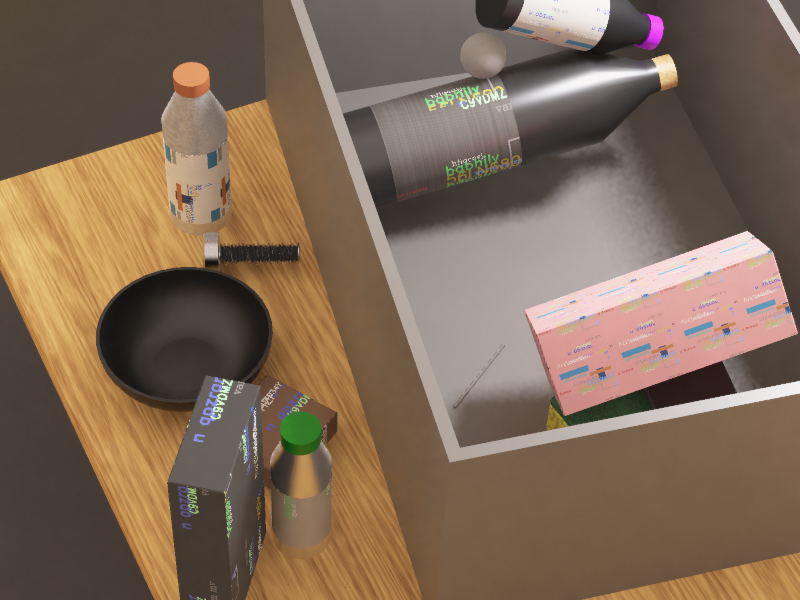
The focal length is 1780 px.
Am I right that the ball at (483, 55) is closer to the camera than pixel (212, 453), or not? no
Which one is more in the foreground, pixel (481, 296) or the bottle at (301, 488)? the bottle at (301, 488)
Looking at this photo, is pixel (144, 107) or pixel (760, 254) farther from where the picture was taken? pixel (144, 107)
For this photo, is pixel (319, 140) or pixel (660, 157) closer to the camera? pixel (319, 140)
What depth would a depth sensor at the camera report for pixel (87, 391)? 147cm
